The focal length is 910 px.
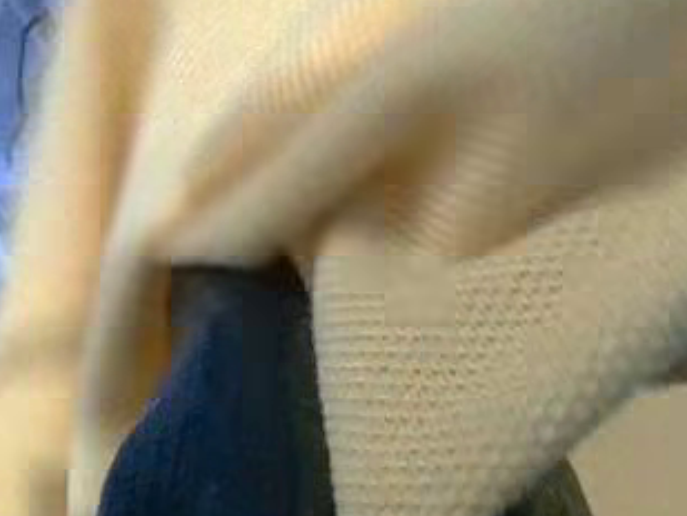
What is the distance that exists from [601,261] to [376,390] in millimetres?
17

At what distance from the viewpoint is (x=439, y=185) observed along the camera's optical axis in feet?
0.21

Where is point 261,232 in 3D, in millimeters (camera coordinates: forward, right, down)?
(71, -7, -2)

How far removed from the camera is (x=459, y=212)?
0.214 ft

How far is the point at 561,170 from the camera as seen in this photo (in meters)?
0.06

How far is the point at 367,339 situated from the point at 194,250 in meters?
0.02

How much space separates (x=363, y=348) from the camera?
6.3 cm

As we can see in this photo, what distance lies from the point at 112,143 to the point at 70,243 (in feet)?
0.04

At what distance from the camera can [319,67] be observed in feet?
0.22

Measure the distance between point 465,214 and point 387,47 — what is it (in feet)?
0.04

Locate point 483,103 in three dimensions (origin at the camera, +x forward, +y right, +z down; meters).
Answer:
(0.062, 0.009, -0.011)

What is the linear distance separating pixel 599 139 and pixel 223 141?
1.15 inches

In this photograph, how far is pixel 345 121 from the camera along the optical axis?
0.07 m

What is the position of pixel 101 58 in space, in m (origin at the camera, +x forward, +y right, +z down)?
(0.108, -0.030, -0.024)

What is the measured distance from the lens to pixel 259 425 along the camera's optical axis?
5.9cm

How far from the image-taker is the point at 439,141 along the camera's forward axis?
6.4cm

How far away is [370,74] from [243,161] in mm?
13

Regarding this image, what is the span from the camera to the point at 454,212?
6.5cm
